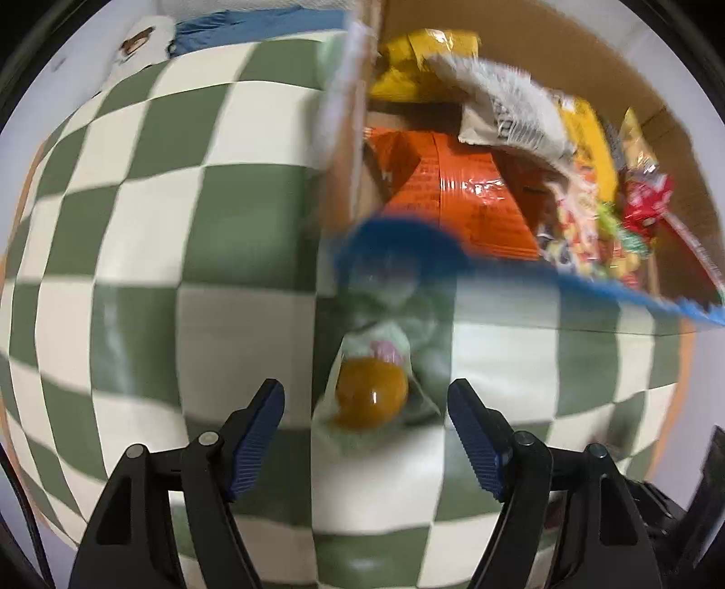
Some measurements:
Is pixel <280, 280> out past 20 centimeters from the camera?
no

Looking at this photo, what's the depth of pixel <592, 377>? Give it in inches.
around 5.4 inches

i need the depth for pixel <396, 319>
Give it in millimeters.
around 133 millimeters

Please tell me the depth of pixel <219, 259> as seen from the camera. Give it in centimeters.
around 12.5 centimeters

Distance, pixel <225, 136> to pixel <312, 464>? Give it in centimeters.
around 18.9 centimeters

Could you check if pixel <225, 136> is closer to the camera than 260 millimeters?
yes

